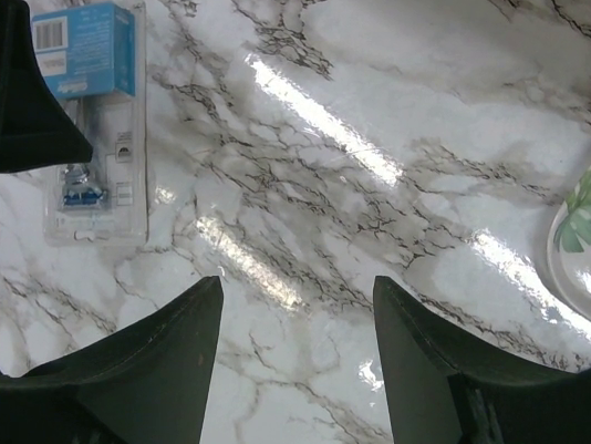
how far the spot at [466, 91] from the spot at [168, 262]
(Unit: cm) 24.9
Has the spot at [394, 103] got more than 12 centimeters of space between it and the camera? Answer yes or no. yes
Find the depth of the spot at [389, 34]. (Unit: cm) 29.4
